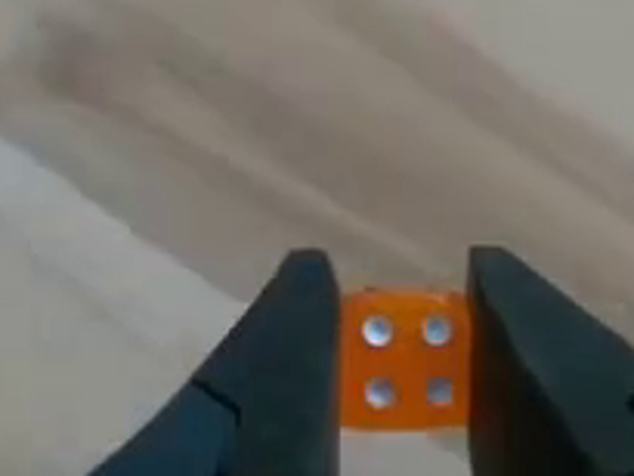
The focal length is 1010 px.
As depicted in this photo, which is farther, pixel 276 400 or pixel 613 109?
pixel 613 109

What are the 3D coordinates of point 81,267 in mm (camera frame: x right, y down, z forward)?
(-37, 4, 158)

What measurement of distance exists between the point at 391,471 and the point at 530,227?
4.3cm

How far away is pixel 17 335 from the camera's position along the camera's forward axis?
0.156 metres

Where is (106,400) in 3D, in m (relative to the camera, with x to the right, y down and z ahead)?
(-0.032, 0.024, 0.155)

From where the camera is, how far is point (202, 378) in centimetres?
7.7

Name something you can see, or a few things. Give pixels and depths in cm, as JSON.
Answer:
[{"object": "orange die", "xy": [406, 357], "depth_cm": 9.9}]

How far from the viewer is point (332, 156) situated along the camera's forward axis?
16.2 cm

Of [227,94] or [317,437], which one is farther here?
[227,94]

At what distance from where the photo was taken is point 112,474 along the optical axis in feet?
0.212

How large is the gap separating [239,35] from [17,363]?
0.207 ft

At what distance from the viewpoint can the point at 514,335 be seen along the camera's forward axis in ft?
0.274

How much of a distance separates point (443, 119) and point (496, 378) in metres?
0.088

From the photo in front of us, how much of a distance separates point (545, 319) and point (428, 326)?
0.013 meters

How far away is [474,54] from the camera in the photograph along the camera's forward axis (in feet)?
0.542

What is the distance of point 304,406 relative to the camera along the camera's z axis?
0.072 metres

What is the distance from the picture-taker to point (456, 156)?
0.162 meters

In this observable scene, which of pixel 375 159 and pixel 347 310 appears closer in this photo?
pixel 347 310
